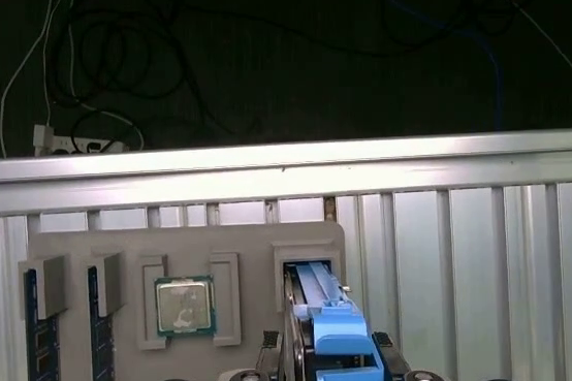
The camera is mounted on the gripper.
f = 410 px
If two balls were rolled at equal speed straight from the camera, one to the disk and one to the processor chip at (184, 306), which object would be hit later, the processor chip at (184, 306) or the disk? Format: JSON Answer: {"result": "the processor chip"}
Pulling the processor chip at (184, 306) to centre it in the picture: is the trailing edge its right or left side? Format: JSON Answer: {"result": "left"}
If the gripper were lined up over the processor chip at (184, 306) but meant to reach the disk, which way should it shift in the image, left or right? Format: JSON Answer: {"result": "right"}
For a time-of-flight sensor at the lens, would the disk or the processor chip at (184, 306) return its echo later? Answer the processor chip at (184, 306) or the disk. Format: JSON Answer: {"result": "the processor chip"}
